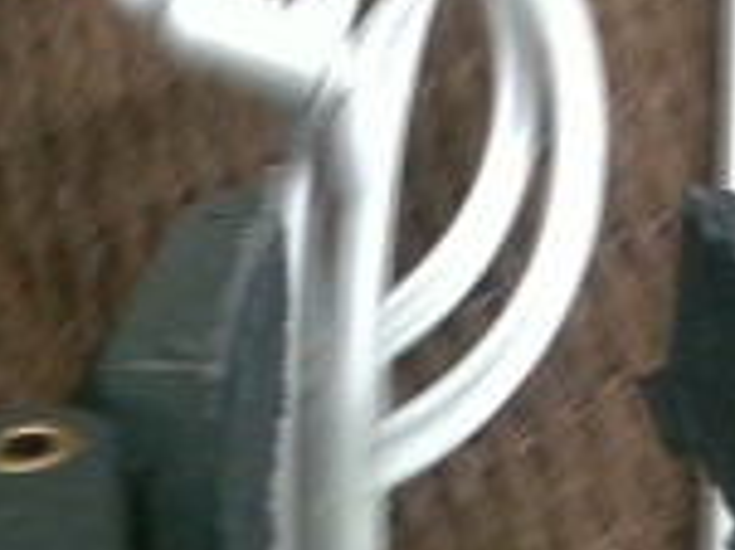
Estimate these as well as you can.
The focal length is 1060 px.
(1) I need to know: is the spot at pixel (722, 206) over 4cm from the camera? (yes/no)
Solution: Yes
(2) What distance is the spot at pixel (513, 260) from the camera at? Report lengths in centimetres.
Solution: Approx. 23.3cm
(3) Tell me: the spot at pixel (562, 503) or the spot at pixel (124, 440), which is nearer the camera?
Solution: The spot at pixel (124, 440)
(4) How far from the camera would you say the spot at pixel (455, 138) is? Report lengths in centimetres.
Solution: Approx. 24.4cm
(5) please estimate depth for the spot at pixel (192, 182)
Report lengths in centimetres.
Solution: Approx. 24.1cm
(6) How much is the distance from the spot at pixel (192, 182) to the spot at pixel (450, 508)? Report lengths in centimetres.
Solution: Approx. 9.2cm
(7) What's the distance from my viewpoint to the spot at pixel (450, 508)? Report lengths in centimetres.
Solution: Approx. 22.0cm
